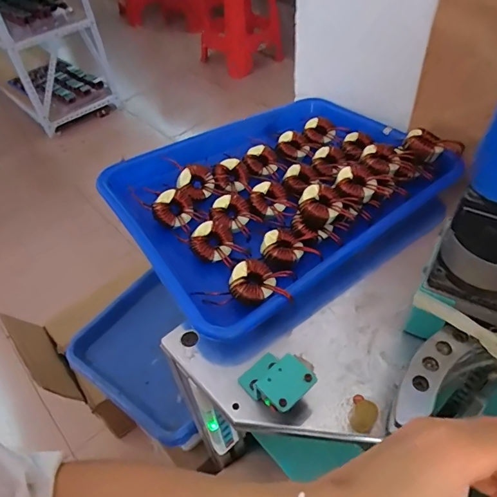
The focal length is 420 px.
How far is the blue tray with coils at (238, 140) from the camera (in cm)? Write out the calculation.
Endpoints: (197, 332), (450, 153)
Physical size ~ 33.0 cm
Size in the image = sqrt((450 - 197)**2 + (332 - 153)**2) = 310 px
Depth = focal length * physical size / size in the image = 420 * 33.0 / 310 = 44.7 cm
